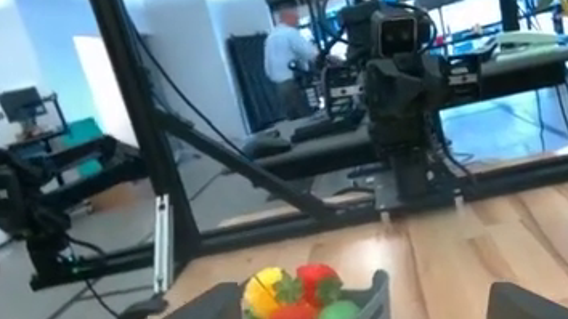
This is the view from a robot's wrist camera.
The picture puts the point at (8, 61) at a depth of 493 cm.
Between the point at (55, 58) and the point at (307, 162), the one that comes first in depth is the point at (307, 162).
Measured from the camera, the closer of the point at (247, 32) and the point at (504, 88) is the point at (504, 88).
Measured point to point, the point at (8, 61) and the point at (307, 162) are 464 cm apart.
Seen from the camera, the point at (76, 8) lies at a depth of 528 cm.
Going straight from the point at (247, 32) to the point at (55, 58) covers 181 cm.
